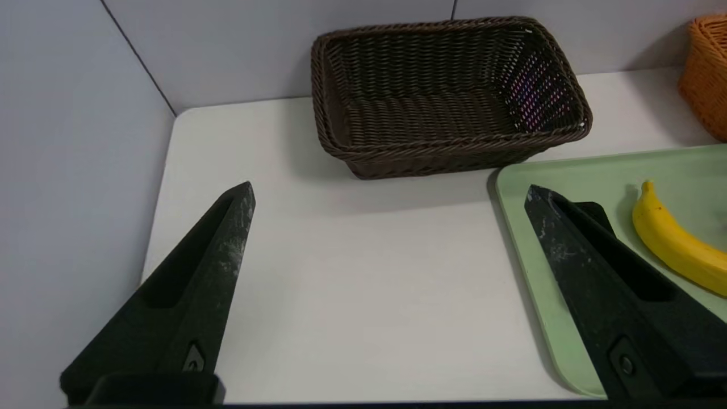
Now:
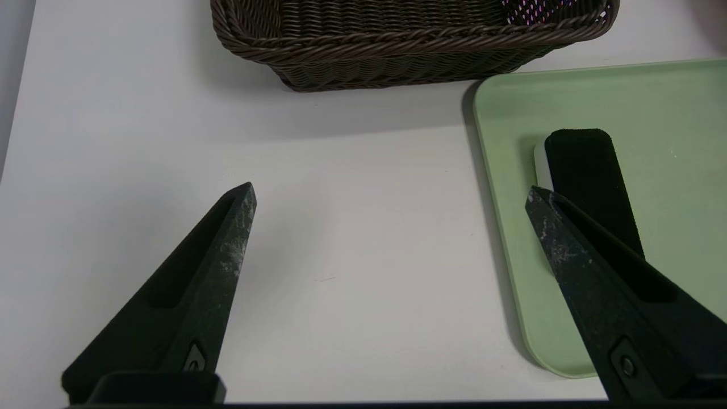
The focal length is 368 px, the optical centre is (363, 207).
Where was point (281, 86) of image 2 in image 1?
[351, 176]
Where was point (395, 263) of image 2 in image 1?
[446, 307]
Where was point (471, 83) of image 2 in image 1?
[493, 170]
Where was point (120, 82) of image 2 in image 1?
[232, 175]
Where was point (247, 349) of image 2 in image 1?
[335, 375]
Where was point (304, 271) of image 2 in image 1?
[376, 313]
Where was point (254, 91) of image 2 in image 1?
[330, 180]
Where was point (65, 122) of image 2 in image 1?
[192, 204]
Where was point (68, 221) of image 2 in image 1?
hidden
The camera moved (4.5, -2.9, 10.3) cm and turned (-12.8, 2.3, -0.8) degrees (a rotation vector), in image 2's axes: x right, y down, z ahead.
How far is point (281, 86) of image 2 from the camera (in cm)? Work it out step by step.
In image 1: (351, 176)
Lens distortion: small
Corrected for the turn = (351, 176) rotated by (12.8, -2.3, 0.8) degrees = (336, 90)
Disparity in x = 336 - 281 = 55 px
Pixels from centre = 336 - 363 = -27 px
Depth = (focal length * move right - pixels from centre * move ahead) / disparity = (368 * 4.5 - (-27) * 10.3) / 55 = (1656 - (-278.1)) / 55 = 1934.1 / 55 = 35.2 cm
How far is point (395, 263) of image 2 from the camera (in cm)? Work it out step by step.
In image 1: (446, 307)
Lens distortion: small
Corrected for the turn = (446, 307) rotated by (12.8, -2.3, 0.8) degrees = (427, 223)
Disparity in y = 223 - 263 = -40 px
Pixels from centre = 223 - 207 = 16 px
Depth = (focal length * move down - pixels from centre * move ahead) / disparity = (368 * (-2.9) - 16 * 10.3) / (-40) = (-1067.2 - 164.8) / (-40) = -1232 / (-40) = 30.8 cm
